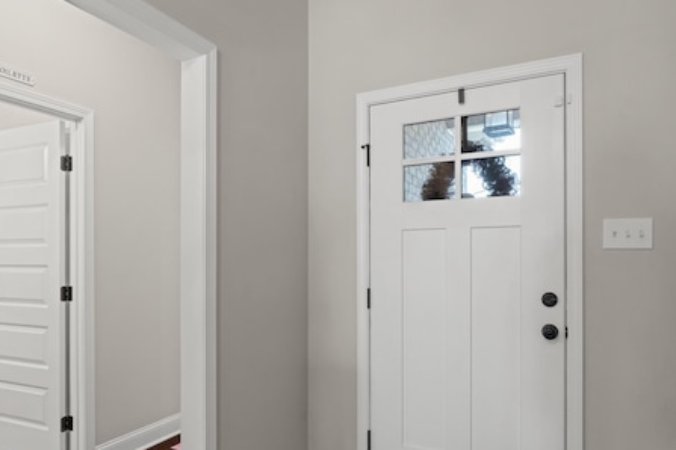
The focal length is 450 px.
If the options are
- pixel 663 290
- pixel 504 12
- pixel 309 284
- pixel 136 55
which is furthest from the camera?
pixel 136 55

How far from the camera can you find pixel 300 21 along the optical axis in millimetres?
2599

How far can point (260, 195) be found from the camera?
223cm

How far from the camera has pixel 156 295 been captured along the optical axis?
3.20 metres

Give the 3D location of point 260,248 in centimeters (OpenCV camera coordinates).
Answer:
(-38, 12, 221)

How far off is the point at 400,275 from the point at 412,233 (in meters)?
0.23

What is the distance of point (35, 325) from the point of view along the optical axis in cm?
275

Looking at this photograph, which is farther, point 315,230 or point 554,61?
point 315,230

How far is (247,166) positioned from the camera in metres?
2.14

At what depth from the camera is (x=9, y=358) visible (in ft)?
9.31

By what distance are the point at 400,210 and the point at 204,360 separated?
46.8 inches

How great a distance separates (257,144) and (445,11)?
3.73 feet

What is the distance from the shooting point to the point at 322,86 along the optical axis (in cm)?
261

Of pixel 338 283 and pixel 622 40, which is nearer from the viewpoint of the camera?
pixel 622 40

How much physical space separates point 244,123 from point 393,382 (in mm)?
1502

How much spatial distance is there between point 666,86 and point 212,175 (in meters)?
1.88

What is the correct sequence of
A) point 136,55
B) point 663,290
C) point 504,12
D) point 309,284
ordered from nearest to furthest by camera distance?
point 663,290, point 504,12, point 309,284, point 136,55

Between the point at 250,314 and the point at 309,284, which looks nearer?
the point at 250,314

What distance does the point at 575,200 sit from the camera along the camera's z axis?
195 cm

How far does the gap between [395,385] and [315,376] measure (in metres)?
0.49

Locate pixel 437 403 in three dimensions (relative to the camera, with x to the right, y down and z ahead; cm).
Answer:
(50, 90, 217)

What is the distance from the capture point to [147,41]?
178 cm

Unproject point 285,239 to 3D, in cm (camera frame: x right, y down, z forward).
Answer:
(-28, 8, 239)
